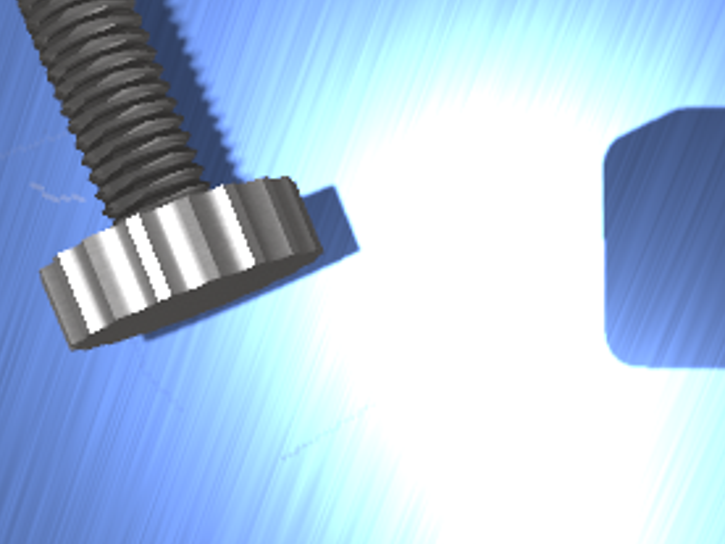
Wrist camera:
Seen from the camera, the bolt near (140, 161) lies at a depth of 12.8 cm.
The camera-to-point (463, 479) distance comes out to 14.0 cm.
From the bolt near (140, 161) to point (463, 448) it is 4.8 cm.
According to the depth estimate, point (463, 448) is 14.0 cm from the camera.
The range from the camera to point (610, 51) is 13.7 cm.
